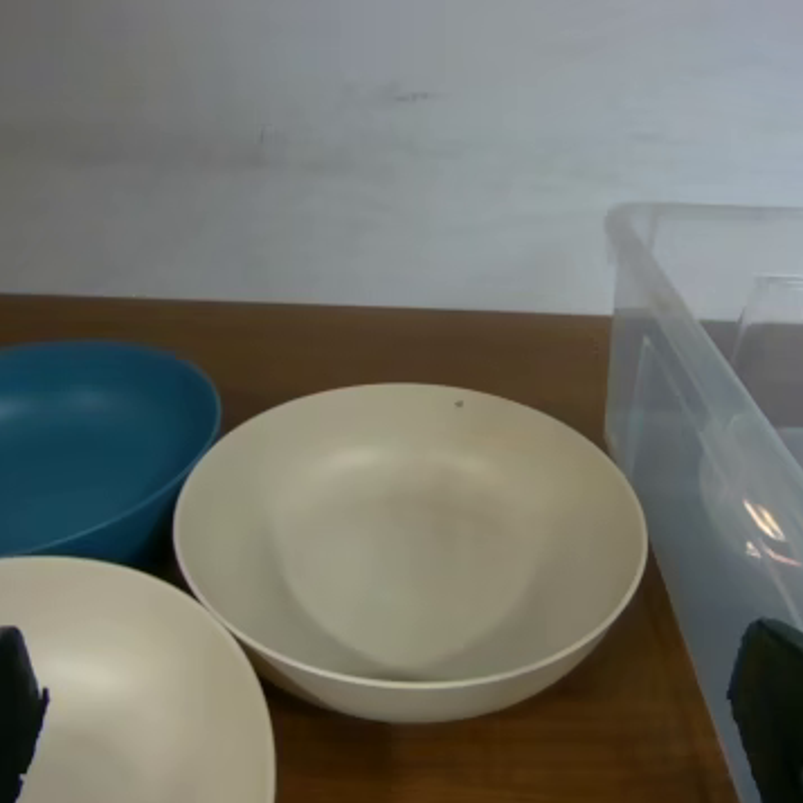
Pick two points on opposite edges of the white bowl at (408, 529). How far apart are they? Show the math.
Actual size ≈ 18.4 cm
Edge pixels: (178, 553), (646, 553)
Apparent size = 646 - 178 = 468 px
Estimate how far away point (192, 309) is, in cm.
62.2
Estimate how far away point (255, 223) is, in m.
0.599
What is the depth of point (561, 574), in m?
0.325
